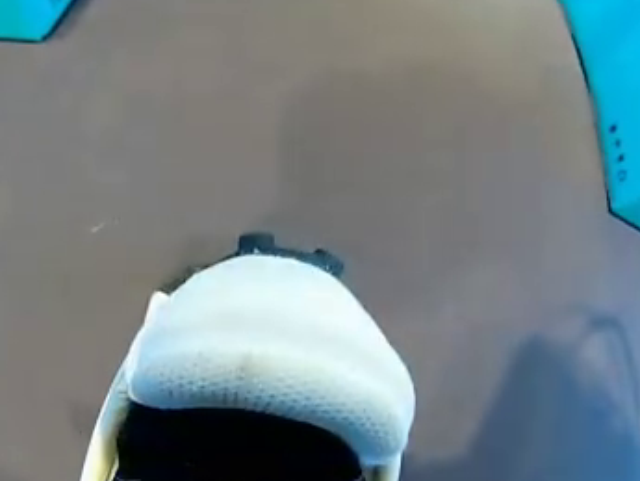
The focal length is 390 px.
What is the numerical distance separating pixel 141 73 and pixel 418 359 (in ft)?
0.670

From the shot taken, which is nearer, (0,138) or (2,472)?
(2,472)

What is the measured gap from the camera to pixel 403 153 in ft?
0.667

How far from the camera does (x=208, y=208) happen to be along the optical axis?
172 millimetres

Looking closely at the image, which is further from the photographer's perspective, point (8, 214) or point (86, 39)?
point (86, 39)

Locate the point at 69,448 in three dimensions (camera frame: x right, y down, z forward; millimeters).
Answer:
(-107, 98, 132)

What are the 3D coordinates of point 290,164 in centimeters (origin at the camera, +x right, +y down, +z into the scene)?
(-1.4, -3.7, 18.6)

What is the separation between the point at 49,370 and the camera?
138 millimetres

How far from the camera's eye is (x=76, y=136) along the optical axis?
0.164 meters

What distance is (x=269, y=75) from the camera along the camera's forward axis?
0.196 metres

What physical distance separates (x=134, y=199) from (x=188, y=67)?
79 mm

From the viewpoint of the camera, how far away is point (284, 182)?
184mm

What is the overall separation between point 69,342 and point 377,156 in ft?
0.574

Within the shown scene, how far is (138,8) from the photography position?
0.189 m

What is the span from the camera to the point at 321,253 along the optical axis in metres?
0.179

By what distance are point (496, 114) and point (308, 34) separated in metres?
0.130

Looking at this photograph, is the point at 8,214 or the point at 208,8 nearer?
the point at 8,214
